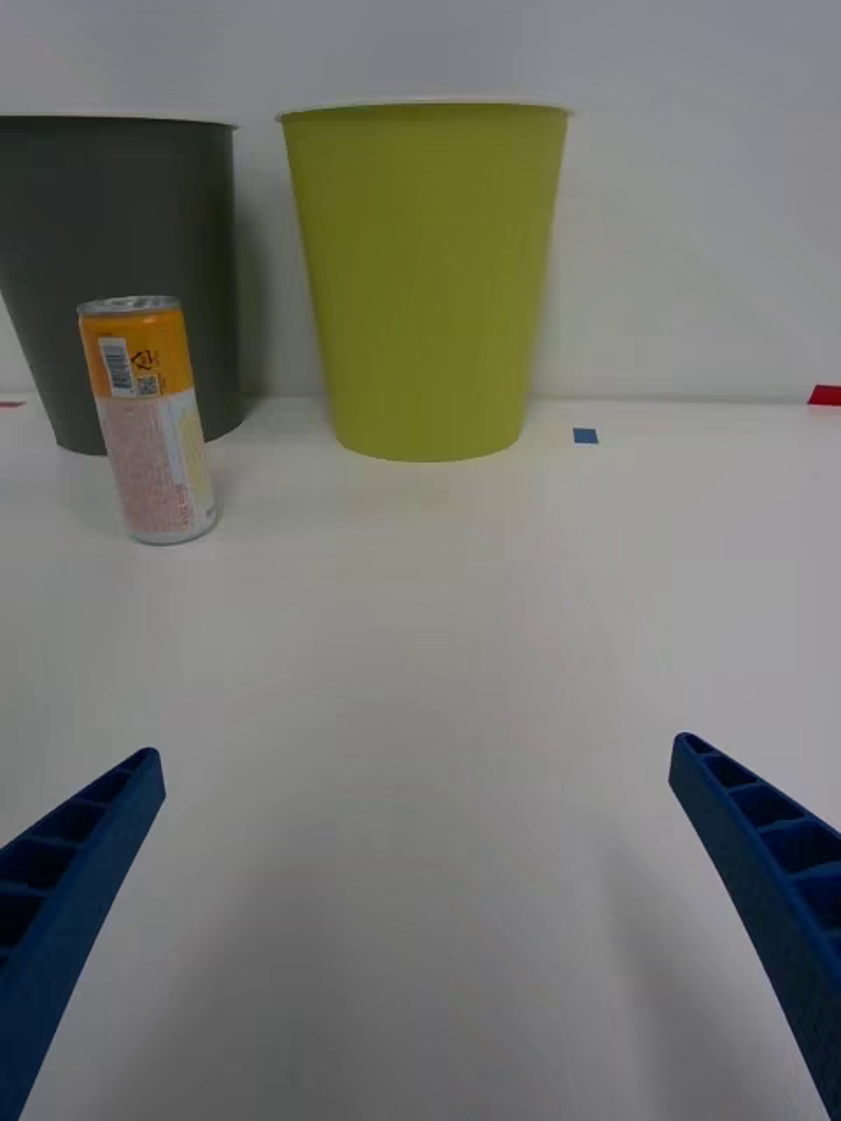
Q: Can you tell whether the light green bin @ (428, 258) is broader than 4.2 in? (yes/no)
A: Yes.
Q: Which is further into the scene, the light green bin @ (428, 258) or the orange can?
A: The light green bin is farther.
